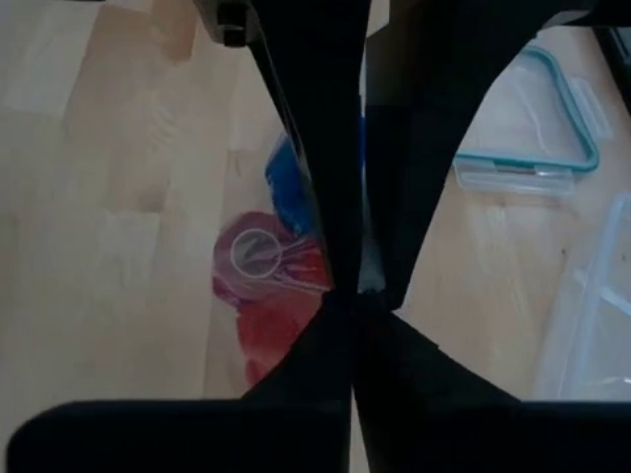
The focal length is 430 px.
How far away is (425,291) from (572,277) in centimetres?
15.0

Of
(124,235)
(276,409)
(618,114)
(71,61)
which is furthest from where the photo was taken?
(618,114)

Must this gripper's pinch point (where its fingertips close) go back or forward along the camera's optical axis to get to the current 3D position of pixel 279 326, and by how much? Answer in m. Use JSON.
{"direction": "forward", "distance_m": 0.185}

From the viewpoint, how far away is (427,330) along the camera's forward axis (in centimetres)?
32.3

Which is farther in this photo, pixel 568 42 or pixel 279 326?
pixel 568 42

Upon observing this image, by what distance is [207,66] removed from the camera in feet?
1.245

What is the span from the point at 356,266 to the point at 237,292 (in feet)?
0.682

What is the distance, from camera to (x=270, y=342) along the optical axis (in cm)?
28.9

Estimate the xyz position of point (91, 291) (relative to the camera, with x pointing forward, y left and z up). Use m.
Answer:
(0.273, 0.145, -0.035)

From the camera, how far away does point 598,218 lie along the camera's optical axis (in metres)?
0.424

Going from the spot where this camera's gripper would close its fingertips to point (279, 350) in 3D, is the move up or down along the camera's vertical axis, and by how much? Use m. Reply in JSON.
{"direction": "down", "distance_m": 0.058}

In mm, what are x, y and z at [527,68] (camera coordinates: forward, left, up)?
(498, -247, 195)

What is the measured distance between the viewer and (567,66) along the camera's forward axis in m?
0.527

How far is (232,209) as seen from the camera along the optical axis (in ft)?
1.065

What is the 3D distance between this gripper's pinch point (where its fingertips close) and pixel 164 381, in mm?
195

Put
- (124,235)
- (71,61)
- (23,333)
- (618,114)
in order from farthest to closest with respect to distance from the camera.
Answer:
(618,114) > (71,61) > (124,235) > (23,333)

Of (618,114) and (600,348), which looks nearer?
(600,348)

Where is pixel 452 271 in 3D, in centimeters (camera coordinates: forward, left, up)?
(35.2, -11.3, -2.9)

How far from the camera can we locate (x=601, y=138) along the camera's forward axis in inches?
18.88

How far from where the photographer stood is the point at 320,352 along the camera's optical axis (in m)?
0.072

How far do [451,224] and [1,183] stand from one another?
34.5 centimetres

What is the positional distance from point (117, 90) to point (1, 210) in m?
0.131

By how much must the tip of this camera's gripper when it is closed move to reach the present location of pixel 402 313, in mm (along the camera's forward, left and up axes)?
(214, -57, -39)

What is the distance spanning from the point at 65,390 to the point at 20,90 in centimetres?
23.2

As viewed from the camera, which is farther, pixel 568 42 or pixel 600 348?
pixel 568 42

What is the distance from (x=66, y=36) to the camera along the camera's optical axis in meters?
0.355

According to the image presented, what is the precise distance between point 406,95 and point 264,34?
0.102ft
